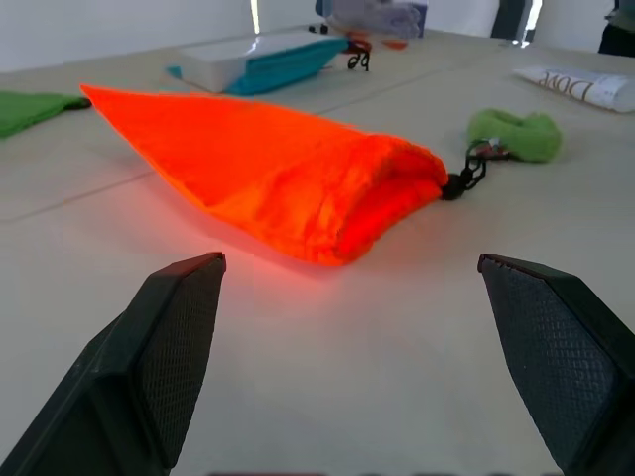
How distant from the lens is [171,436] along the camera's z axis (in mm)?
69

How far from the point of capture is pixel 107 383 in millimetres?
57

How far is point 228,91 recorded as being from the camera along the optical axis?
0.412m

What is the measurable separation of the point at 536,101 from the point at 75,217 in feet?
1.466

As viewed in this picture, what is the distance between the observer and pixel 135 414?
61 millimetres

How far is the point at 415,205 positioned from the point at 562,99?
12.59 inches

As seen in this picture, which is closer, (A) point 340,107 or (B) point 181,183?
(B) point 181,183

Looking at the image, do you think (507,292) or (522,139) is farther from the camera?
(522,139)

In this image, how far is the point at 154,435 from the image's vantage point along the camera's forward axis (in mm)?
64

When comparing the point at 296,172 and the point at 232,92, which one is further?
the point at 232,92

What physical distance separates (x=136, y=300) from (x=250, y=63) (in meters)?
0.377

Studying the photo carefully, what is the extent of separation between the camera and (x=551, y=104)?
0.412m

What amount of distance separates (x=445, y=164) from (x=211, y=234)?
171mm

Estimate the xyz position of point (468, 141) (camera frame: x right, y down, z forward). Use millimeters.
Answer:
(122, -80, 317)

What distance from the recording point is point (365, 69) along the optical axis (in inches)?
20.16

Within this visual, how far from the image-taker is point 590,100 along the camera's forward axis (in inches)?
15.46

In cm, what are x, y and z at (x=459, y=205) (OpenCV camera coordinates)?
(8.8, -2.1, 24.3)

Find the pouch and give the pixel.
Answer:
(267,169)
